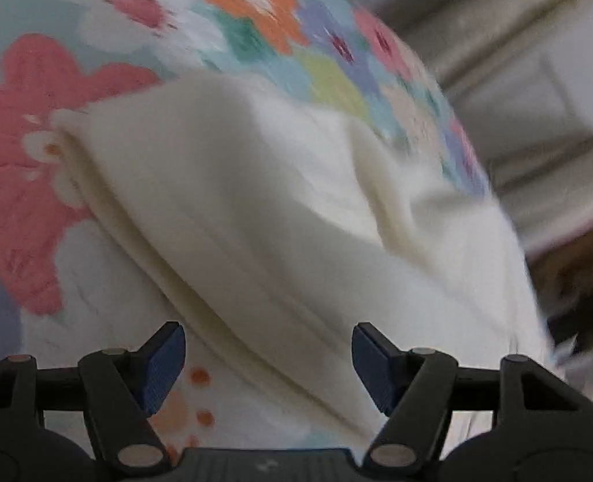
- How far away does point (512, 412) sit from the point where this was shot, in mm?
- 70mm
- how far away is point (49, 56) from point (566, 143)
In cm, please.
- 151.6cm
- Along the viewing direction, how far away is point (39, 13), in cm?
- 19.3cm
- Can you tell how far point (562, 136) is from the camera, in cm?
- 124.7cm
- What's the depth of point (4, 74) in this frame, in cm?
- 16.6cm
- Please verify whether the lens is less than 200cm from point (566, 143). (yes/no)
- Yes
